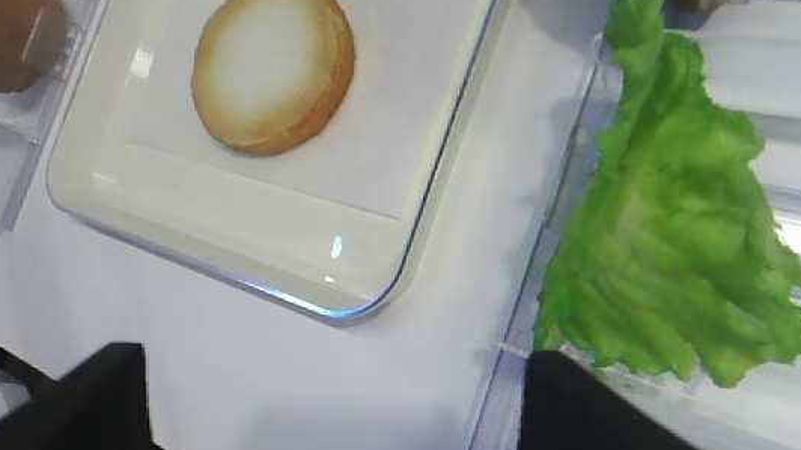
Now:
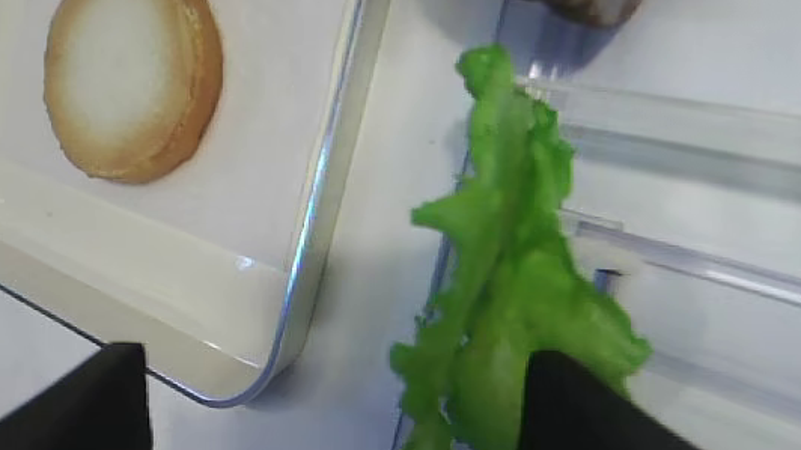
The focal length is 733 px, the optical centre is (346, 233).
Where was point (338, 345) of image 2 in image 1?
[445, 280]
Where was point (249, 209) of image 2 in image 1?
[370, 174]
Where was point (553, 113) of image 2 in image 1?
[683, 38]
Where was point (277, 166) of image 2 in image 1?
[399, 139]
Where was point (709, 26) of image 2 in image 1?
[765, 30]
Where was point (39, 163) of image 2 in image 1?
[169, 144]
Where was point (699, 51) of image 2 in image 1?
[757, 48]
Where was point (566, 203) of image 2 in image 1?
hidden
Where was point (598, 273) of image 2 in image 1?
hidden
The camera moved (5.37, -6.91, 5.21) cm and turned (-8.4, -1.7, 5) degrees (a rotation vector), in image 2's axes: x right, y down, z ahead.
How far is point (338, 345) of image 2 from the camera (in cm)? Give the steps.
Match in image 1: (445, 280)
Lens distortion: small
With the camera's turn undone = (445, 280) rotated by (8.4, 1.7, -5) degrees = (467, 163)
Disparity in y = 163 − 345 = -182 px
Pixels from centre = 163 − 233 = -70 px
Depth = (focal length × move down − pixels from centre × move ahead) / disparity = (733 × (-6.91) − (-70) × 5.21) / (-182) = (-5065.03 − (-364.7)) / (-182) = -4700.33 / (-182) = 25.8 cm
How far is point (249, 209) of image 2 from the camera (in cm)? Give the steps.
Match in image 1: (370, 174)
Lens distortion: small
With the camera's turn undone = (370, 174) rotated by (8.4, 1.7, -5) degrees = (382, 61)
Disparity in y = 61 − 209 = -148 px
Pixels from centre = 61 − 233 = -172 px
Depth = (focal length × move down − pixels from centre × move ahead) / disparity = (733 × (-6.91) − (-172) × 5.21) / (-148) = (-5065.03 − (-896.12)) / (-148) = -4168.91 / (-148) = 28.2 cm
